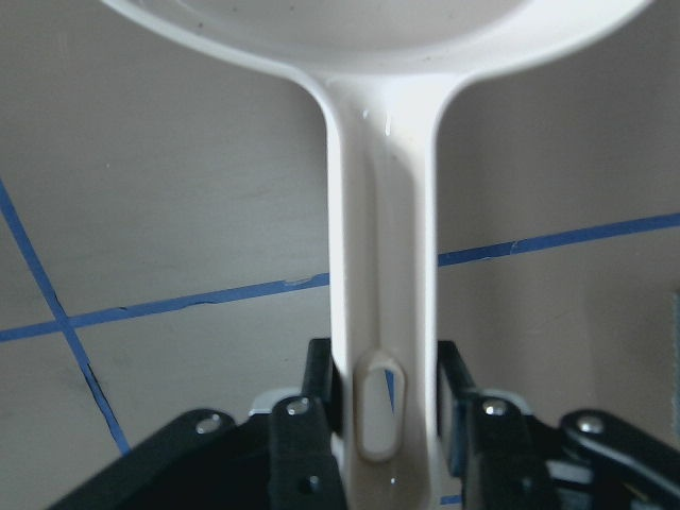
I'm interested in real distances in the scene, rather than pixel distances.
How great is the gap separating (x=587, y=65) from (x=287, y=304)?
0.244m

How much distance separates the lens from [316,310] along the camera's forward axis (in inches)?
13.79

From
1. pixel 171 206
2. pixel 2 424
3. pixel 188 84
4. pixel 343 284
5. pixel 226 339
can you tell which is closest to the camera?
pixel 343 284

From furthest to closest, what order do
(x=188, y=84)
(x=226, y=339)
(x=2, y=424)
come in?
(x=2, y=424), (x=226, y=339), (x=188, y=84)

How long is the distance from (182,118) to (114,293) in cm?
13.5

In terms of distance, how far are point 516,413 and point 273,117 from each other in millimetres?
244

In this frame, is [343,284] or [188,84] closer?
[343,284]

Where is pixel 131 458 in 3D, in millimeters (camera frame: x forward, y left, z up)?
(91, 39, -38)

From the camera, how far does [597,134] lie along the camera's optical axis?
1.008 feet

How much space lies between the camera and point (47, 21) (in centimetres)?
28.3

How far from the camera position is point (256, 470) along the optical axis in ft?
0.341

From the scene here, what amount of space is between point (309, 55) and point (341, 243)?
0.075m

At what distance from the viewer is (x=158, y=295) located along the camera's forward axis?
346 mm

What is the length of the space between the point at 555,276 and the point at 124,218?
29.4cm

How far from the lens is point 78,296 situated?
1.138 feet

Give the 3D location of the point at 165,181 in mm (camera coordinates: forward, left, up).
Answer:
(316, 115, 47)

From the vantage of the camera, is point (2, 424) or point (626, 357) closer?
point (626, 357)

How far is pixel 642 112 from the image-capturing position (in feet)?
0.992

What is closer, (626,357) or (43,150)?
(43,150)

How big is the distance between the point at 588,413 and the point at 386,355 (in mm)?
60

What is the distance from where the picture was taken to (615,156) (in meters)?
0.312

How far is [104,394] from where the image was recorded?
1.236 ft

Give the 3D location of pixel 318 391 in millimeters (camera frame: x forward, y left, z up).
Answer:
(121, 7, -34)
